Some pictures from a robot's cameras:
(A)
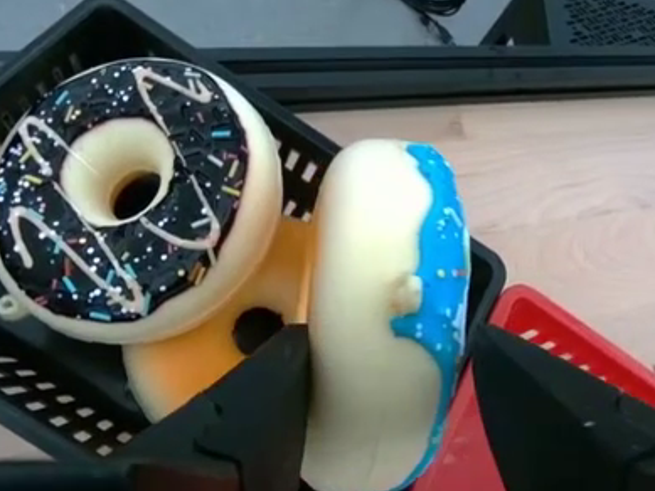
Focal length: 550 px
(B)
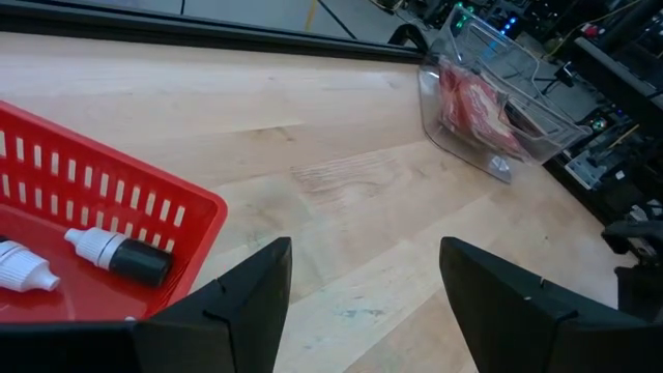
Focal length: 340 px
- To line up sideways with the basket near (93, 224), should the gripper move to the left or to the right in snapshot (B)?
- Left.
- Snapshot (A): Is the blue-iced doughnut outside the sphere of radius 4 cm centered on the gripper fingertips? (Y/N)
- N.
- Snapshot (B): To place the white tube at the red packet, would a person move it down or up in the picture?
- Up.
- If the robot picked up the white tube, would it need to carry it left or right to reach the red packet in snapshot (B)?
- Right.
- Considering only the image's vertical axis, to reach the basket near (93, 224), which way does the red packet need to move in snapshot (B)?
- Down.
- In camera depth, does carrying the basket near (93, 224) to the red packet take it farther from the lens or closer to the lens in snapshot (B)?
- Farther.
